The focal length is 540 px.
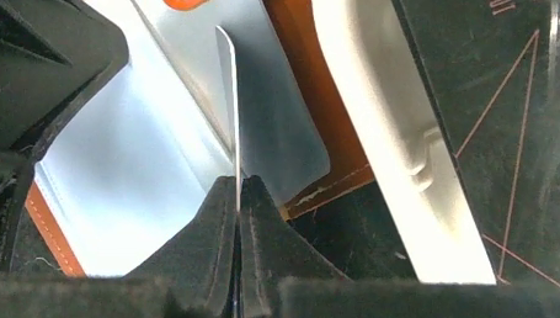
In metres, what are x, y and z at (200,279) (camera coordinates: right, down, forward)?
(-0.012, 0.017, 0.079)

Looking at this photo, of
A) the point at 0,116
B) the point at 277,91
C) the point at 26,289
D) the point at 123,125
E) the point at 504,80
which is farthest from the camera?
the point at 123,125

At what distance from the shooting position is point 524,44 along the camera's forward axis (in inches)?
3.36

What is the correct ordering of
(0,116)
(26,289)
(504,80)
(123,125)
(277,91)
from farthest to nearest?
(123,125) → (277,91) → (0,116) → (504,80) → (26,289)

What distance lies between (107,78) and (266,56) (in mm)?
47

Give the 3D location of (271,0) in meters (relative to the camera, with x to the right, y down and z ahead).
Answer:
(-0.003, -0.045, 0.149)

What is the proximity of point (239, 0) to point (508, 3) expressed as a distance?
3.36 inches

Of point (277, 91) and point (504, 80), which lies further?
point (277, 91)

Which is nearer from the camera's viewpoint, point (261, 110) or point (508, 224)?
point (508, 224)

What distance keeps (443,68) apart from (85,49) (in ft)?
0.334

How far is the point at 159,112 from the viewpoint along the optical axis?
18.1cm

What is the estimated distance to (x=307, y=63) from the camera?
0.151 meters

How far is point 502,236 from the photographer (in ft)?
0.301

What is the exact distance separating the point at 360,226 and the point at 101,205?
9.4cm

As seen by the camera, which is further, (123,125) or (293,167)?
(123,125)

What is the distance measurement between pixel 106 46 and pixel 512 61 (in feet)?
0.377

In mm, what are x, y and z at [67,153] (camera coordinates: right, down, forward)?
(-80, -2, 195)

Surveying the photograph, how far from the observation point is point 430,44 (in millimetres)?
89

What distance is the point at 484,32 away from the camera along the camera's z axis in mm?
86

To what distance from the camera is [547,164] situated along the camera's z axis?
8.8 centimetres

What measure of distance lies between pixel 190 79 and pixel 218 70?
0.037 feet

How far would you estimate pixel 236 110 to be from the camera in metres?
0.163

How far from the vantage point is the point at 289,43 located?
0.496ft
